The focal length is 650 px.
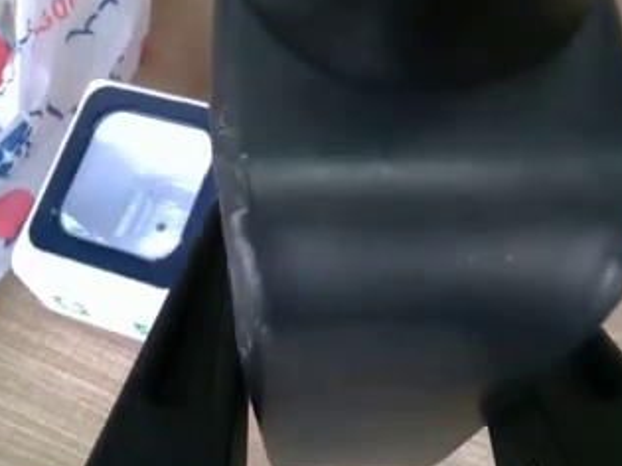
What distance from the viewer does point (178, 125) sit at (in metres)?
0.315

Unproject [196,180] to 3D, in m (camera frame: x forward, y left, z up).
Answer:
(0.304, 0.054, 0.025)

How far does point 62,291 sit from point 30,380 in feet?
0.205

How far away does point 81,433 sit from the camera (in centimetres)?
31.6

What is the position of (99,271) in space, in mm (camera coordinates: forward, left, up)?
(292, 96, -17)

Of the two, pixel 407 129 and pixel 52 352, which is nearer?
pixel 407 129

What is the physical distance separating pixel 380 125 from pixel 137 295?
24.5 centimetres

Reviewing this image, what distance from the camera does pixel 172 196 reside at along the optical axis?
0.303 metres

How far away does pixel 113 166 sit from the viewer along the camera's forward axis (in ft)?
1.022

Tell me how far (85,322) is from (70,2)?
0.167 meters

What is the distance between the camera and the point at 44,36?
12.56 inches

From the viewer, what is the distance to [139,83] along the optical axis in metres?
0.417

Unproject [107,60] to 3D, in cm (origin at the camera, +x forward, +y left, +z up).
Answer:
(35.9, 11.3, 9.7)

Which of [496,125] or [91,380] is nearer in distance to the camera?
[496,125]

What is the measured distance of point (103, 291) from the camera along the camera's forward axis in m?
0.291

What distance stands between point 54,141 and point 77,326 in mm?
99

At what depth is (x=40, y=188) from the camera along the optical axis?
0.337 m

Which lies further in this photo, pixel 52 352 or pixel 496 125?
pixel 52 352

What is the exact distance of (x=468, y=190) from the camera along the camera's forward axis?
0.194 feet

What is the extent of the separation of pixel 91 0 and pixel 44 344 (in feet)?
0.608

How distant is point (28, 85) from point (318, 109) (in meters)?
0.296
